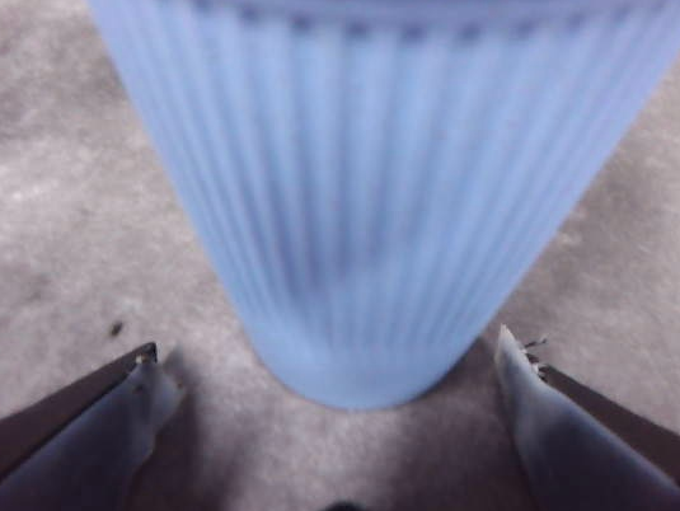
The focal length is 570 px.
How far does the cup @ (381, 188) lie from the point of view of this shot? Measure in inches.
2.2
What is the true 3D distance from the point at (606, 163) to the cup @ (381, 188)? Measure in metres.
0.149
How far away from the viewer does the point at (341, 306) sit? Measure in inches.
3.2
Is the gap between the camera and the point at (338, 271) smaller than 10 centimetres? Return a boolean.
true
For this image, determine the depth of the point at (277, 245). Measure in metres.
0.071
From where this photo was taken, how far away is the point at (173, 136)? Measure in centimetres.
6.3
